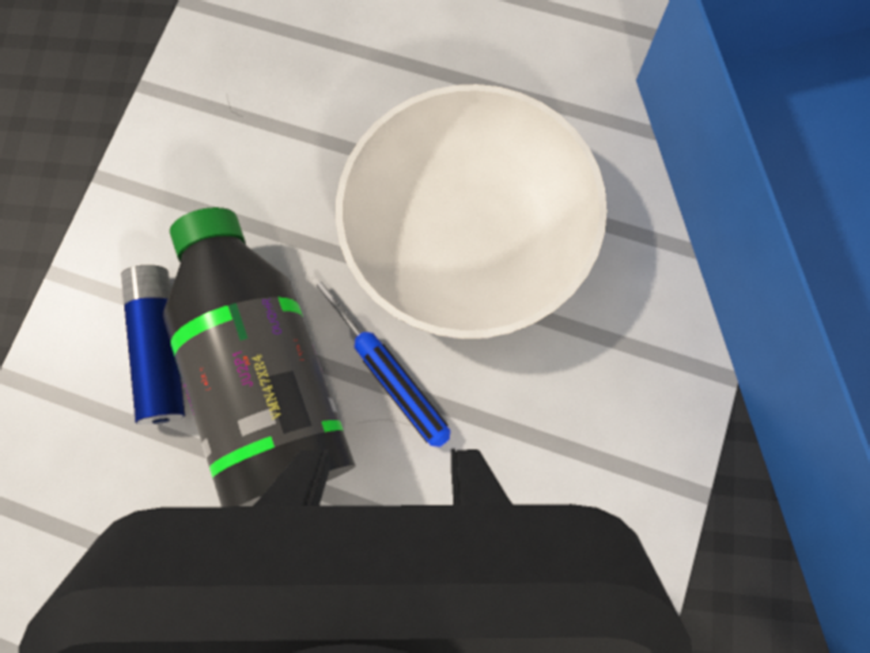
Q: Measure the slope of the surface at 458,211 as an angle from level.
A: approx. 0°
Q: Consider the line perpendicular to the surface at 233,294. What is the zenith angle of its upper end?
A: approx. 18°
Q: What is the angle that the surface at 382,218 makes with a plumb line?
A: approx. 51°
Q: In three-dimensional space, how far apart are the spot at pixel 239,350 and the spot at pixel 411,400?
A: approx. 77 millimeters
